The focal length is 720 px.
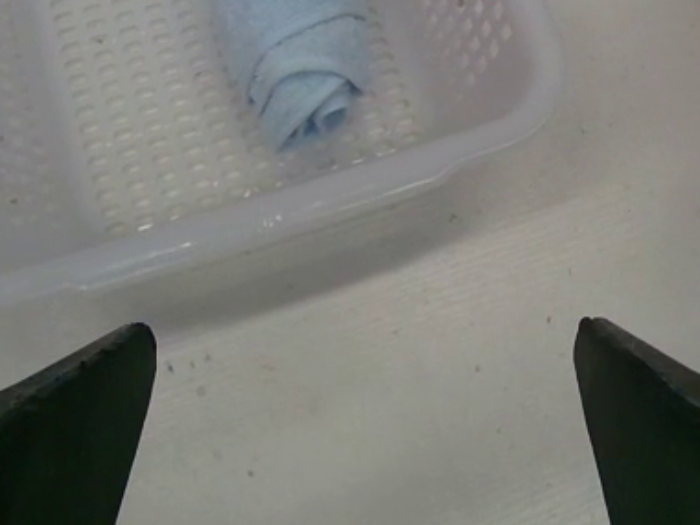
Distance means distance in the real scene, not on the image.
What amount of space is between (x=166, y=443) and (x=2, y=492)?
26.6 cm

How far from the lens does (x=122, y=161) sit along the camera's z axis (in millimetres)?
377

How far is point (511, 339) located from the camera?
1.170 feet

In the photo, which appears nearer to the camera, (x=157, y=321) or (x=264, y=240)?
(x=264, y=240)

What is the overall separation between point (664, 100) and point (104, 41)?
1.007 ft

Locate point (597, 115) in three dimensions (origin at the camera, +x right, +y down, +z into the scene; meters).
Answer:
(0.135, -0.080, 0.377)

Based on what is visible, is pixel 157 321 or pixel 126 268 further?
pixel 157 321

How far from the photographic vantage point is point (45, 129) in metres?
0.377

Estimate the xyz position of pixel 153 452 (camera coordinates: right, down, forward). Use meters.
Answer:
(-0.092, 0.089, 0.352)

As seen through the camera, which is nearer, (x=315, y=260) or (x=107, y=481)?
(x=107, y=481)

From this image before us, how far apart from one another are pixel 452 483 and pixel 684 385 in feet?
0.841

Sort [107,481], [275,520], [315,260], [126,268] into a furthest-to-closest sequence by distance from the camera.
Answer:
[315,260] > [275,520] > [126,268] > [107,481]

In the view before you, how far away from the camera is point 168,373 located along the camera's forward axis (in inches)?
14.14

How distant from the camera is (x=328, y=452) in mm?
350

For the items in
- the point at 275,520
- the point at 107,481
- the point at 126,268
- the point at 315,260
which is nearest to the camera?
the point at 107,481

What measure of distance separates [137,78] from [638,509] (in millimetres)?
345

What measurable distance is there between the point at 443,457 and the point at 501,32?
0.652 feet

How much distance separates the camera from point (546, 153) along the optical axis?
0.374 meters

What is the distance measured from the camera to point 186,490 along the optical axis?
1.144 feet

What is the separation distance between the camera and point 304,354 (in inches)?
14.12

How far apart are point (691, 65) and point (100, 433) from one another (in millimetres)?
372

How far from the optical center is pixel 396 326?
36.0 centimetres

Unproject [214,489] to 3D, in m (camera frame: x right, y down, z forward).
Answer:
(-0.063, 0.105, 0.348)
